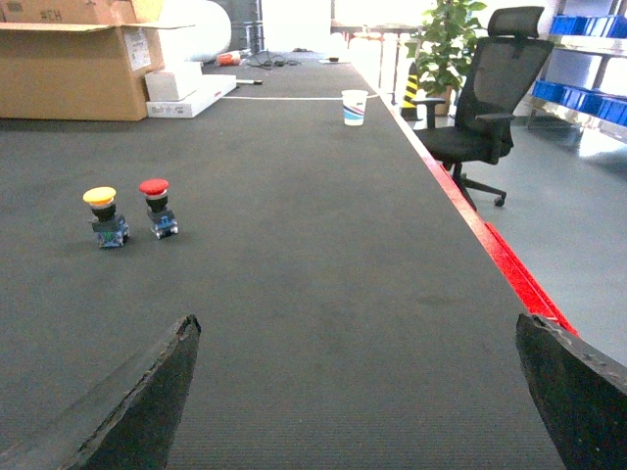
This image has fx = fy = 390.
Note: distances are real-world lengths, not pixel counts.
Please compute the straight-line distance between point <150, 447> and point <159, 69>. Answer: 135.7cm
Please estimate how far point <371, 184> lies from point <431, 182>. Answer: 12.2cm
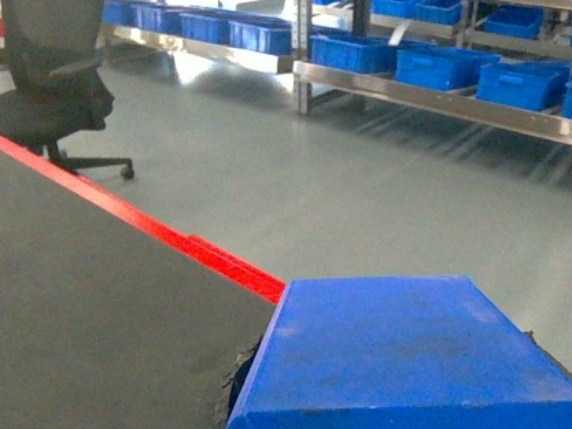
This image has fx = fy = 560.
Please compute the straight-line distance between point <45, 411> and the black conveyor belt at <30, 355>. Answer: 8.0cm
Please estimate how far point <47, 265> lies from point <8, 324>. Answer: 10.9cm
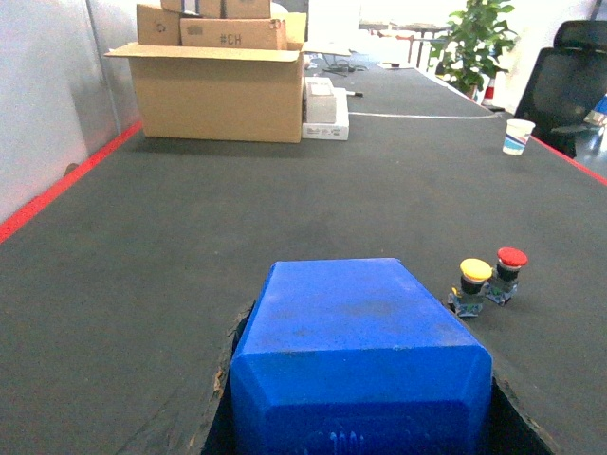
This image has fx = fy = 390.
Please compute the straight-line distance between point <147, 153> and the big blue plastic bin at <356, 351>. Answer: 108.7cm
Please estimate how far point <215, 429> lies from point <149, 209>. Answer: 78.0cm
